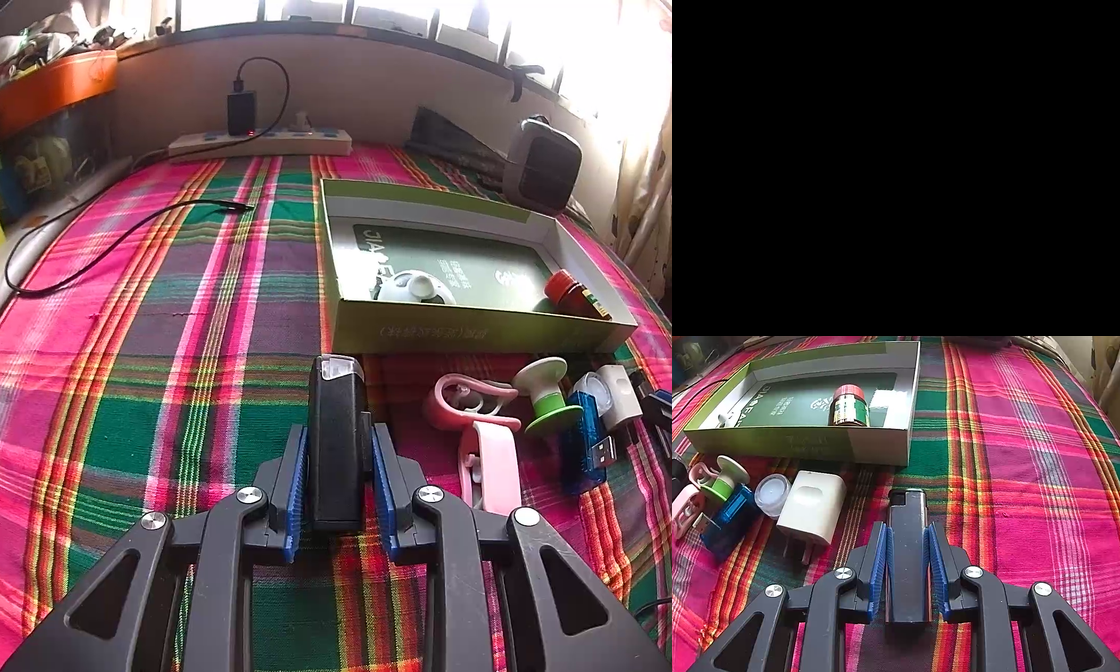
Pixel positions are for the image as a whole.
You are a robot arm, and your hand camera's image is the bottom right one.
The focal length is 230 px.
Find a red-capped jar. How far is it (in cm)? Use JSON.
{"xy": [849, 406], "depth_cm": 15.6}
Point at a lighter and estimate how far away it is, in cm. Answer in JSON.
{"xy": [907, 557], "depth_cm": 11.1}
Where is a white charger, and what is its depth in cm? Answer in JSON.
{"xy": [813, 507], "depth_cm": 12.0}
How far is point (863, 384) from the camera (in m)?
0.230
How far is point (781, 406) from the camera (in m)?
0.216
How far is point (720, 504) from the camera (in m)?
0.129
